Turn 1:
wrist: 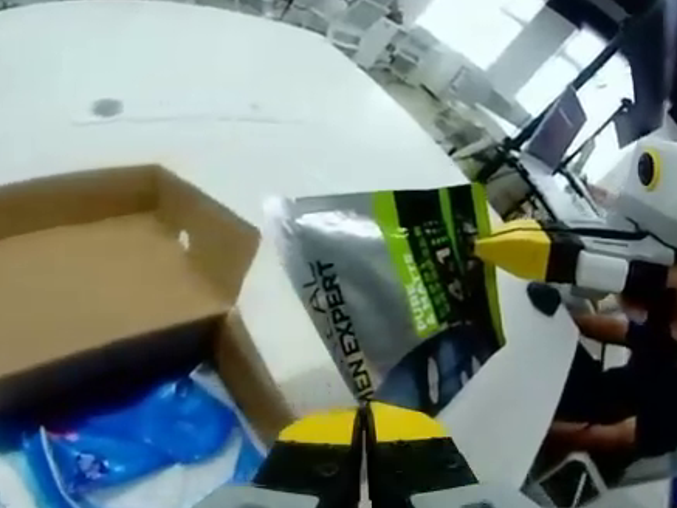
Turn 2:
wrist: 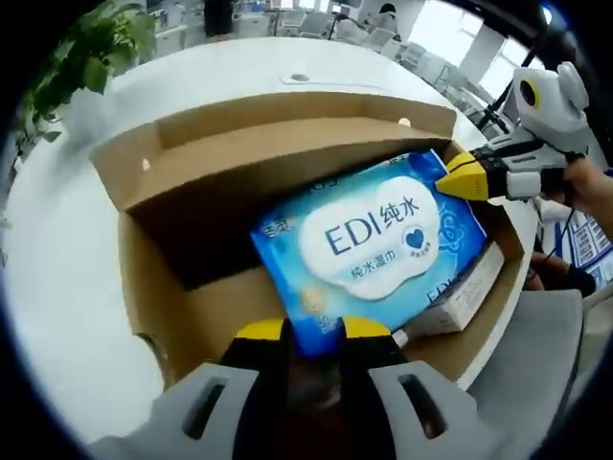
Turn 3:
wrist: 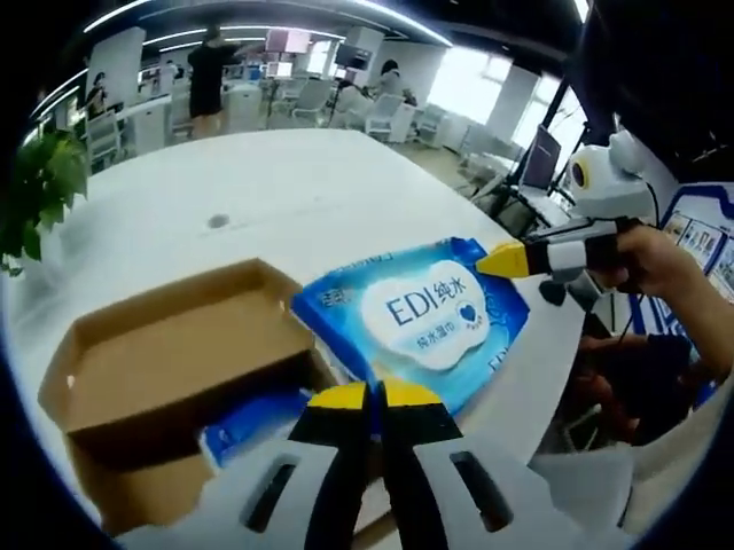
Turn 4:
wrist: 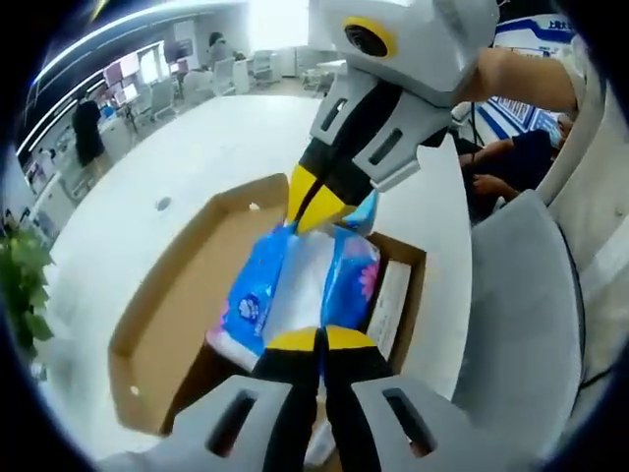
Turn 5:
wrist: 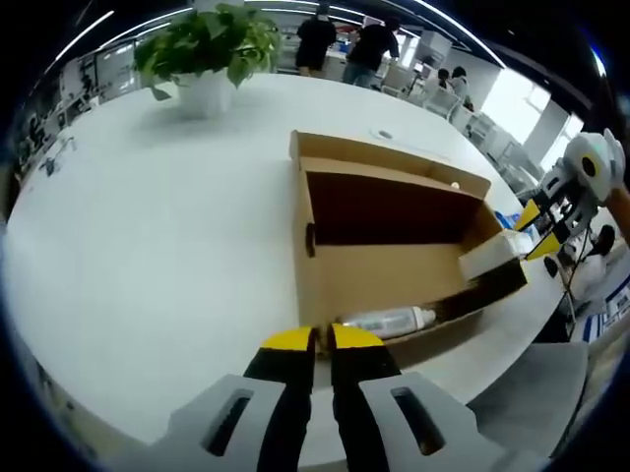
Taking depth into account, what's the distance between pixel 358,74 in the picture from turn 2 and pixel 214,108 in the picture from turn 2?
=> approx. 45.7 cm
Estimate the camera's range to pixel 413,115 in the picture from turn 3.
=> approx. 363.1 cm
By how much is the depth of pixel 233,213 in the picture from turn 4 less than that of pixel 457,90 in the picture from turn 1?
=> 366.1 cm
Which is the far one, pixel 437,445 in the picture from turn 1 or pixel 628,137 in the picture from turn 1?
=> pixel 628,137 in the picture from turn 1
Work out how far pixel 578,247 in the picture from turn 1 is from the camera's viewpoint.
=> approx. 15.0 cm
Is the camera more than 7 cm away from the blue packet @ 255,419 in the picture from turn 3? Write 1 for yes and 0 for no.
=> 1
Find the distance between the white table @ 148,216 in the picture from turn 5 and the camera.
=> approx. 21.3 cm
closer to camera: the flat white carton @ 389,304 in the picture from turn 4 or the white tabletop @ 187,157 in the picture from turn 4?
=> the flat white carton
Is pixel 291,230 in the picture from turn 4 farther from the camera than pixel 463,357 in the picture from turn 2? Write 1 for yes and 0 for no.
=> 1
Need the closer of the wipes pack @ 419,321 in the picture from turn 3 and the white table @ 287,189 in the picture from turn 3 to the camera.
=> the wipes pack
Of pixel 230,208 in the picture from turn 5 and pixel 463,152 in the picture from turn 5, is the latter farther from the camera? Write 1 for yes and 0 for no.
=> 1
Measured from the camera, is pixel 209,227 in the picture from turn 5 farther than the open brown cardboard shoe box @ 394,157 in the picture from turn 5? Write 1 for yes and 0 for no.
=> 0
